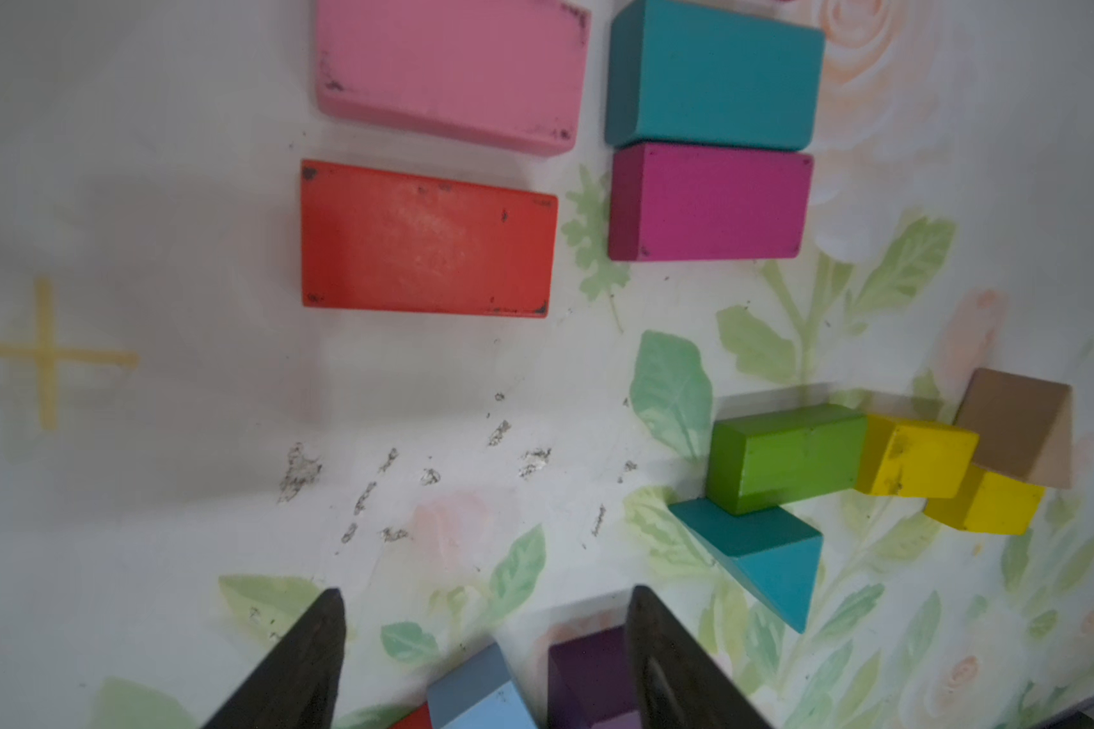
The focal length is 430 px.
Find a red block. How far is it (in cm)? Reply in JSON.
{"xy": [412, 243], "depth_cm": 10.2}
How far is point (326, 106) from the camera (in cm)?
9.6
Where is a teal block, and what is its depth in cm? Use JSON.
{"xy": [711, 75], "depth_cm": 11.4}
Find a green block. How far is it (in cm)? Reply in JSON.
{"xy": [783, 456], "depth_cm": 15.5}
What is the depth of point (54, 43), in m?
0.086
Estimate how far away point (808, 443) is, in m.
0.157
